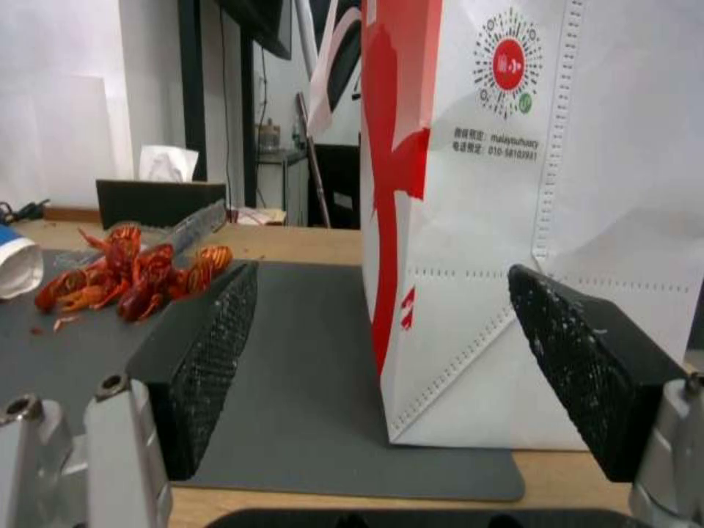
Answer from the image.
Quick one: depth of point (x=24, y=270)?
roughly 0.447 m
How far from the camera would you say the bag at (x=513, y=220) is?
roughly 0.228 m
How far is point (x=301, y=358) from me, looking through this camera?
roughly 0.358 m
